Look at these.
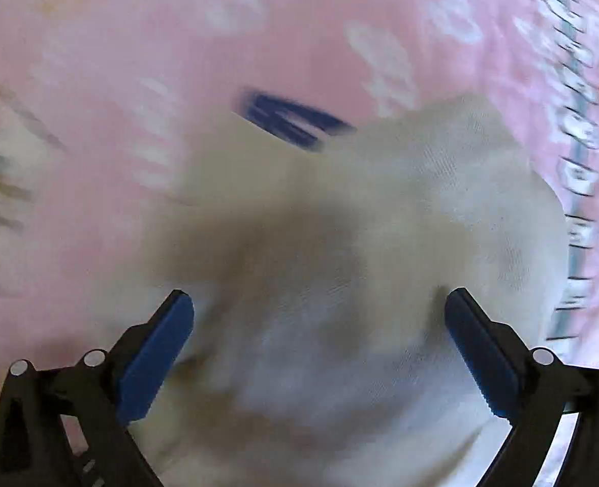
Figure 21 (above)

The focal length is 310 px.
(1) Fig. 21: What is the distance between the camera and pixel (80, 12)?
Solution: 21.4 cm
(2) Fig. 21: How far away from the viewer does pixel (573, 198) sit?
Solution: 21.8 cm
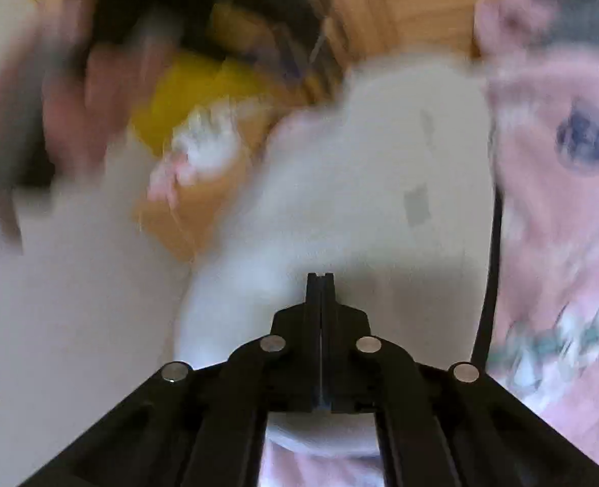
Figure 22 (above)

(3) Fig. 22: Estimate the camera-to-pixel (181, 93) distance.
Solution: 86.2 cm
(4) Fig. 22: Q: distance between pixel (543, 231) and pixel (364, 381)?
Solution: 34.6 cm
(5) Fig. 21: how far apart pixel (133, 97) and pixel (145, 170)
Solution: 7.0 cm
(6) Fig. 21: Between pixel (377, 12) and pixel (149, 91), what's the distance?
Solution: 21.5 cm
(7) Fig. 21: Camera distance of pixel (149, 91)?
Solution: 22.2 cm
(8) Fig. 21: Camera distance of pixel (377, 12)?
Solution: 22.2 cm
